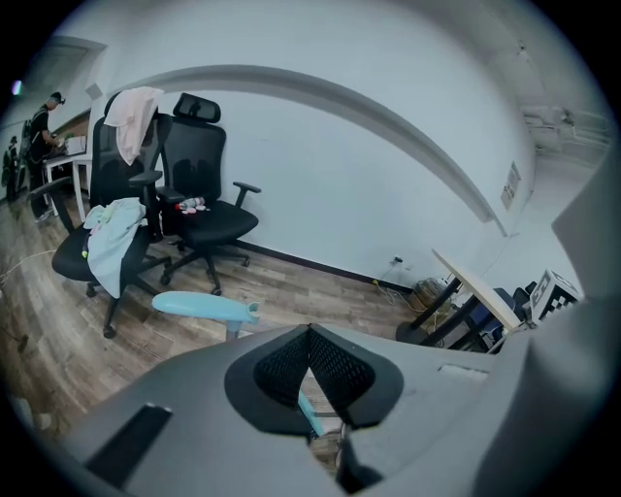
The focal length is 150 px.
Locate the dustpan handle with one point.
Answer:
[198,305]

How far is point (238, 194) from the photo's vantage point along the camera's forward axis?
1.133 metres

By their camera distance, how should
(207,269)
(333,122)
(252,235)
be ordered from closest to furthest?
(333,122), (207,269), (252,235)

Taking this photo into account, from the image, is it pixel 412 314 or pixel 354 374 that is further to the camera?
pixel 412 314

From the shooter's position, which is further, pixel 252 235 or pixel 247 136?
pixel 252 235

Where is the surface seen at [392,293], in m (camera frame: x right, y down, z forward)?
(1.023, 0.530, 1.622)

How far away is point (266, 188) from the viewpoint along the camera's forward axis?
1118mm

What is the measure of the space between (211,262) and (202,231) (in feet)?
1.122

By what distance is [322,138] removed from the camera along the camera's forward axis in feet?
3.027

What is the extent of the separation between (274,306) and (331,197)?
37.35 inches

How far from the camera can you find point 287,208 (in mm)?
1203

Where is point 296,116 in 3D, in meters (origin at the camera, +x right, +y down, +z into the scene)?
(-0.093, -0.972, 0.841)

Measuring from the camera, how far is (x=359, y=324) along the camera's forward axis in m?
1.075

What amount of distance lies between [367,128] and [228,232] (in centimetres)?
121.8

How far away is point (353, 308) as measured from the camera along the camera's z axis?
3.982 feet

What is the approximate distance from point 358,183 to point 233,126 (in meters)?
1.096

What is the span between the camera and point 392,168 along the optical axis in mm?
1012

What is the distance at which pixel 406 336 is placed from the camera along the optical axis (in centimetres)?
108.0
